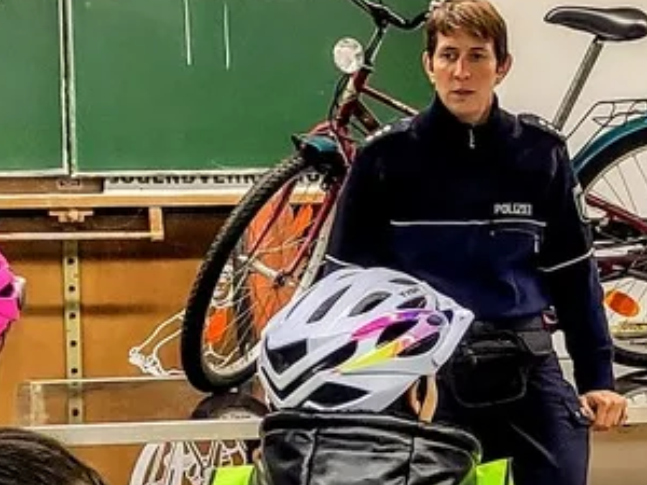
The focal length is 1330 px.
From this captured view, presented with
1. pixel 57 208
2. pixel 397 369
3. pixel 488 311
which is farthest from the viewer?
pixel 57 208

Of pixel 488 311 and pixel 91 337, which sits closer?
pixel 488 311

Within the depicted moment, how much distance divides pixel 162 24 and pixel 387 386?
96.8 inches

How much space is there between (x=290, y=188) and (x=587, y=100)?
44.2 inches

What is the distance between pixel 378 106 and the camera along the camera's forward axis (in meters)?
3.91

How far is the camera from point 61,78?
12.7 ft

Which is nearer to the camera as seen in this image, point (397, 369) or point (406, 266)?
point (397, 369)

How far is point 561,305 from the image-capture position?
9.03ft

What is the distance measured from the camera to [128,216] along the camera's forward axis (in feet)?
12.8

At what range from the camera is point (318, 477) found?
4.47 ft

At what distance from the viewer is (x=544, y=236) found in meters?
2.71

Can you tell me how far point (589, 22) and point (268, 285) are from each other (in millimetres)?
1166

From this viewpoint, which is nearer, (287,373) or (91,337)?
(287,373)

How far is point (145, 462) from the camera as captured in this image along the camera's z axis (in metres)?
3.97

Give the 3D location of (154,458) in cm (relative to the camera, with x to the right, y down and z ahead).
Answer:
(-50, 64, 398)

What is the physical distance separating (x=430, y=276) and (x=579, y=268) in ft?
1.04

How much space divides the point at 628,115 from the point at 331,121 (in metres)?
1.06

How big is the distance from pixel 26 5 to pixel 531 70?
1.52 meters

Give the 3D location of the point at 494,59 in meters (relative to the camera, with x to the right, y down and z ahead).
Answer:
(0.35, -0.37, 2.71)

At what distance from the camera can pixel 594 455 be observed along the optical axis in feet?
13.7

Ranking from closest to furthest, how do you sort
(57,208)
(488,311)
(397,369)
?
(397,369), (488,311), (57,208)

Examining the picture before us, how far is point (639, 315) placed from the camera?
415cm

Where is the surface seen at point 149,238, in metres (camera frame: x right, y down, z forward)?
(-0.50, -0.01, 3.87)
